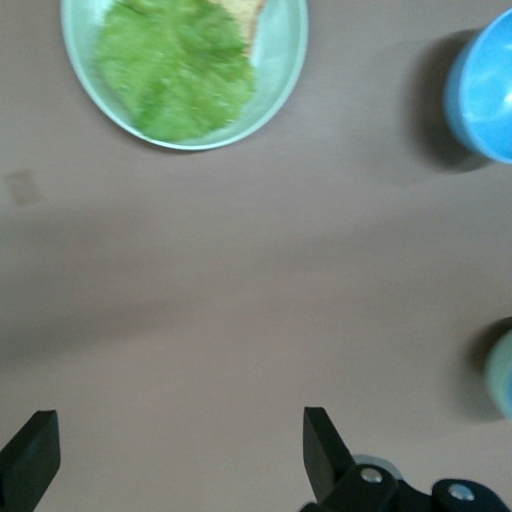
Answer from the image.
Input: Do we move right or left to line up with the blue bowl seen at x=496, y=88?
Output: Right.
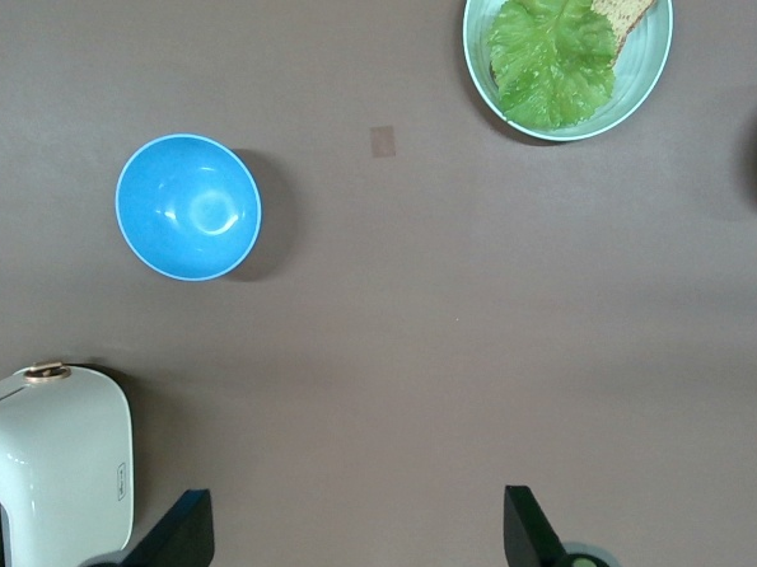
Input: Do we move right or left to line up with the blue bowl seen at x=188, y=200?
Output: Left.
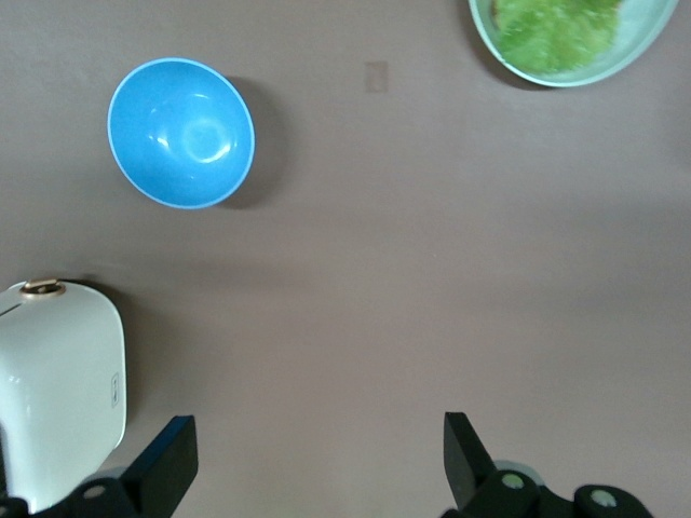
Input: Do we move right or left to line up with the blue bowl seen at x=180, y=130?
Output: Left.
